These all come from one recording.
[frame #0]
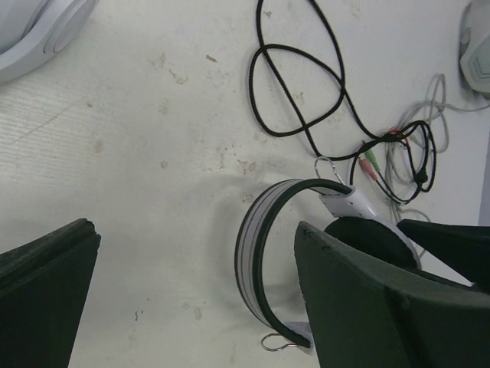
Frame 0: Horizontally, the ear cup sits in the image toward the right.
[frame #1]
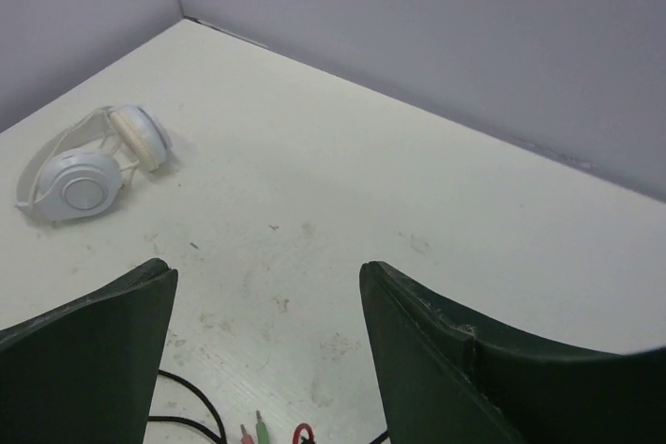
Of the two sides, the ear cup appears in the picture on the left.
